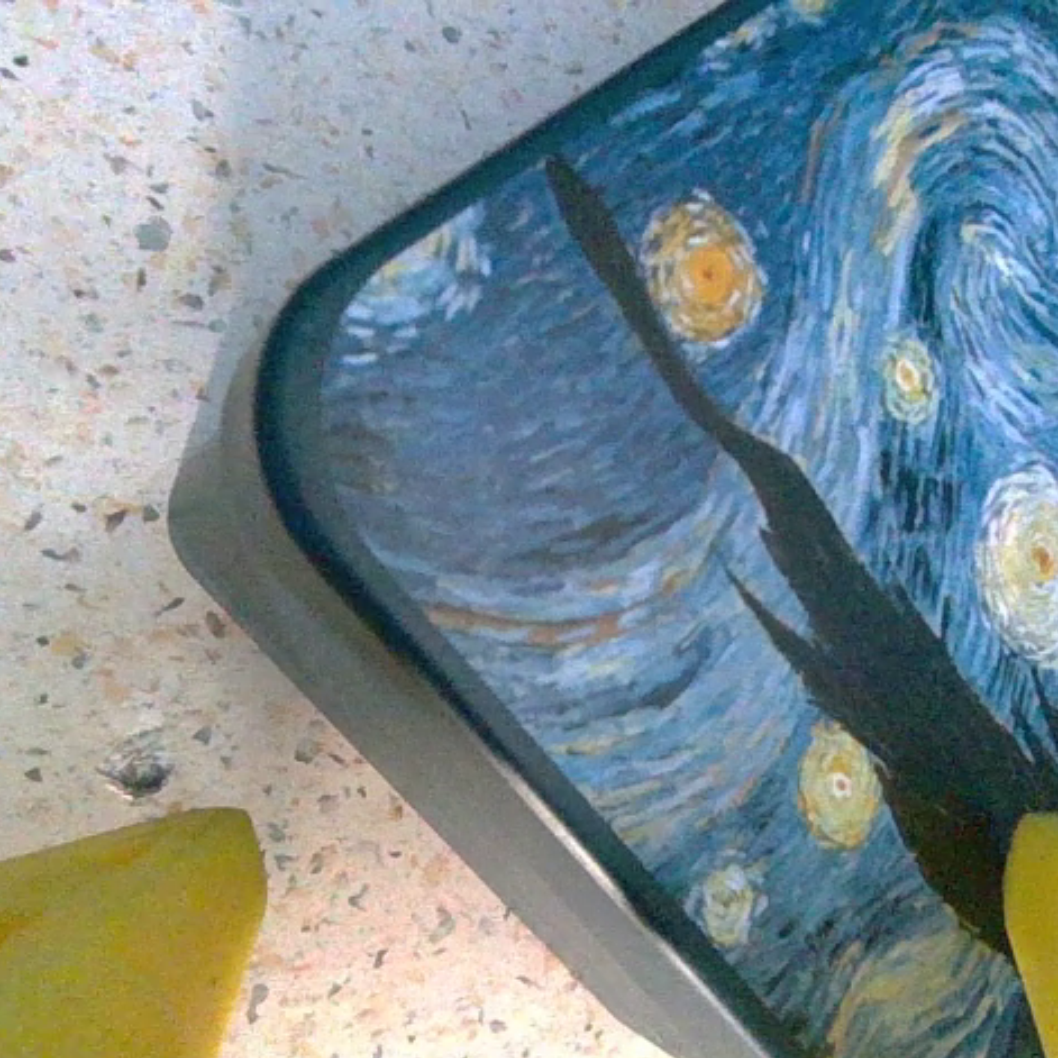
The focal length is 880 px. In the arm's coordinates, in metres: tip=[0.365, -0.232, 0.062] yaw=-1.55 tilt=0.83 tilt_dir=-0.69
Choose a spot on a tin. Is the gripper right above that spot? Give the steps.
Tin: pixel (798, 448)
Going straight down, the gripper lands at: (629, 859)
Error right in the picture ≈ 0.000 m
Error up in the picture ≈ 0.040 m
Picture right, in the arm's axes = (cos(yaw), sin(yaw)) = (cos(-1.55), sin(-1.55)) = (0.021, -1.000)
Picture up, in the arm's axes = (-sin(yaw), cos(yaw)) = (1.000, 0.021)
Move = error right × picture right + error up × picture up = 0.000 × (0.021, -1.000) + 0.040 × (1.000, 0.021) = (0.040, 0.001) m
New position = tip + move = (0.365, -0.232) + (0.040, 0.001) = (0.405, -0.231) m
Distance to move = √(0.040² + 0.001²) = 0.040 m
Lined up (within 0.02 m)? 0.040 ≥ 0.02, so no
